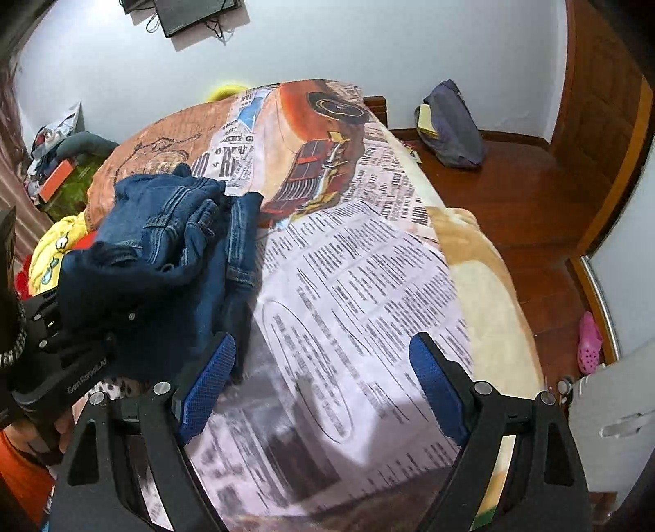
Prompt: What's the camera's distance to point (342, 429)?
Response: about 14.5 centimeters

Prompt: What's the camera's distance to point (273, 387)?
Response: about 17.5 centimeters

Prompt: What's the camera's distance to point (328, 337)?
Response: about 18.8 centimeters

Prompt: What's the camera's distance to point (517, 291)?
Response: about 68.8 centimeters

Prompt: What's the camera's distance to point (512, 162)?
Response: about 108.0 centimeters

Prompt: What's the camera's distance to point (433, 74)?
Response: about 94.9 centimeters

